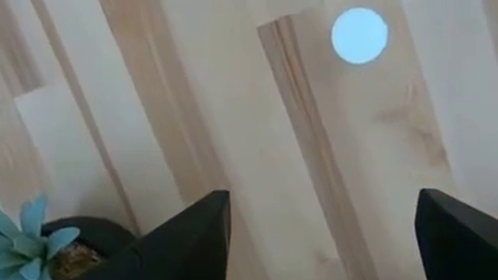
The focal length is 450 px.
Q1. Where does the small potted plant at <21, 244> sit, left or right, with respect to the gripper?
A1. Left, judging by the image.

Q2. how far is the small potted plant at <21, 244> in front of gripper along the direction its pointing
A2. Estimated 109 mm.

